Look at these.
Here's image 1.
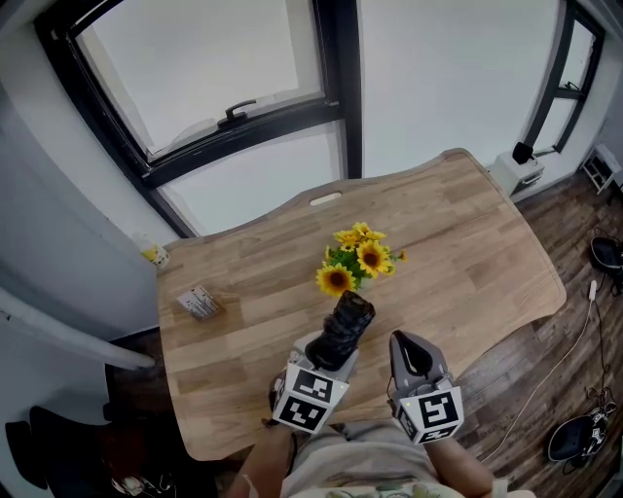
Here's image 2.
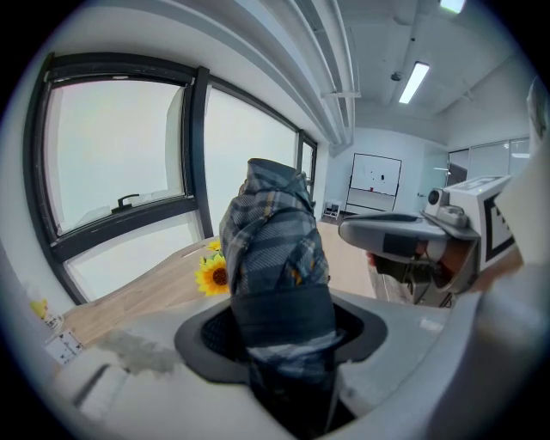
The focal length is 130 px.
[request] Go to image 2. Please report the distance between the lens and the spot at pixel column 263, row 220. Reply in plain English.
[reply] The photo places the spot at pixel column 263, row 220 at a depth of 3.8 inches.
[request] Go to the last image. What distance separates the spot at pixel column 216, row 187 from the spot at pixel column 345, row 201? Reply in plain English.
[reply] The straight-line distance between the spot at pixel column 216, row 187 and the spot at pixel column 345, row 201 is 121.9 inches.
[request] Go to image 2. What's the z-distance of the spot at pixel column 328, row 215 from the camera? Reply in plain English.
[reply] The spot at pixel column 328, row 215 appears at a camera distance of 126.5 inches.
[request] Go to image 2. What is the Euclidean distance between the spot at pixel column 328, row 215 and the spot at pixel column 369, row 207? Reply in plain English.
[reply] Measured in 3D, the distance from the spot at pixel column 328, row 215 to the spot at pixel column 369, row 207 is 41.2 inches.
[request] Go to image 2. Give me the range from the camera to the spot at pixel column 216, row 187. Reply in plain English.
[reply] The distance from the camera to the spot at pixel column 216, row 187 is 37.2 inches.
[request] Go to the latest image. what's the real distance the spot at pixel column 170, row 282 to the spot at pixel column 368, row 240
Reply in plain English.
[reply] The spot at pixel column 170, row 282 and the spot at pixel column 368, row 240 are 21.5 inches apart.
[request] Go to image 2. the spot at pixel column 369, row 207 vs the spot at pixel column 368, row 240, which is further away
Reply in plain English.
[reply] Of the pair the spot at pixel column 369, row 207 and the spot at pixel column 368, row 240, the one farther out is the spot at pixel column 369, row 207.
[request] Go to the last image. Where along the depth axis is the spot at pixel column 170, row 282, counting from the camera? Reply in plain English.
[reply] Relative to the camera, the spot at pixel column 170, row 282 sits at a depth of 13.7 inches.
